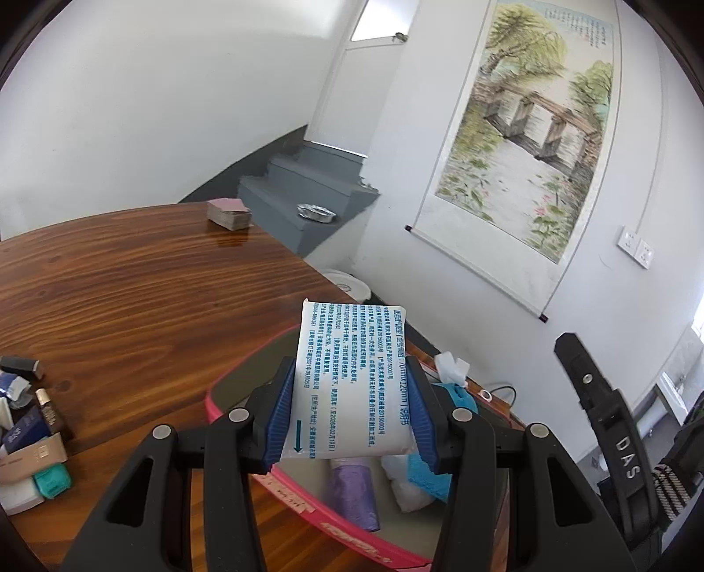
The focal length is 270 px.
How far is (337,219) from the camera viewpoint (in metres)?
1.383

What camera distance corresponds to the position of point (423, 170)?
118.3cm

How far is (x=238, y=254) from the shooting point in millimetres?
468

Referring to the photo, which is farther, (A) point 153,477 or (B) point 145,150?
(B) point 145,150

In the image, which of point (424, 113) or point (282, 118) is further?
point (282, 118)

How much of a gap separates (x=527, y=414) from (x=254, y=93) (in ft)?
8.081

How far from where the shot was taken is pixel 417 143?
1.170 metres

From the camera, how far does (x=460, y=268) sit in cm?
114.9

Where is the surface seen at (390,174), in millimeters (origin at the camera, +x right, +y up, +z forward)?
(230, 641, 1337)

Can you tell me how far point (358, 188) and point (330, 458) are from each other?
4.773ft

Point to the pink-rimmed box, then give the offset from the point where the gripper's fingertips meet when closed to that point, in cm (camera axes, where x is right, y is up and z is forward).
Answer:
[282,486], offset (-4.3, -9.1, 1.0)

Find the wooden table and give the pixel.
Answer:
(132,299)

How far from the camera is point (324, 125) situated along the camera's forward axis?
1743 mm

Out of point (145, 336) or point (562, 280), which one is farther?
point (562, 280)

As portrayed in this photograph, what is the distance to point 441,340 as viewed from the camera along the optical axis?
128.1 cm

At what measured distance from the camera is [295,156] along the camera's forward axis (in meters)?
1.918

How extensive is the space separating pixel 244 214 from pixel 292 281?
22.7cm

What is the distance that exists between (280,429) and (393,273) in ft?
4.534

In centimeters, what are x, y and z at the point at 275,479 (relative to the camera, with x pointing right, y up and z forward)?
(-4.7, -12.1, 14.1)
